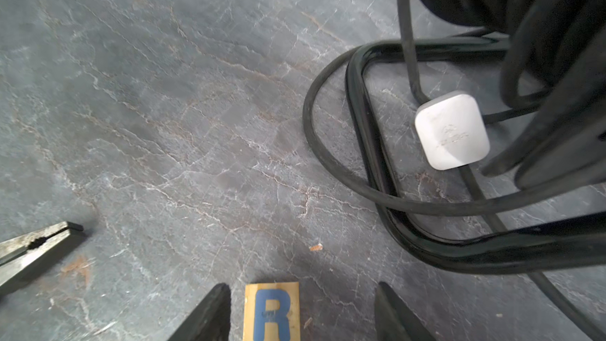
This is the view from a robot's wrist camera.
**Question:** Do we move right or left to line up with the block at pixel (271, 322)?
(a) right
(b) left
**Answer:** b

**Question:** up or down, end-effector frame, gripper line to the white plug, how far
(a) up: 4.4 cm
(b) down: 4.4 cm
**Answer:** a

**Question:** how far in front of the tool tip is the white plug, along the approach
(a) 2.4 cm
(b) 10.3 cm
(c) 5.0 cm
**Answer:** b

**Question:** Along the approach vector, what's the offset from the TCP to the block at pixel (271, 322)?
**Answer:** 1.4 cm

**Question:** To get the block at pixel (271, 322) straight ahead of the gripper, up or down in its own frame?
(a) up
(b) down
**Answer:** b

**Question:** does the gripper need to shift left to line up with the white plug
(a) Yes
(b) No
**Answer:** b

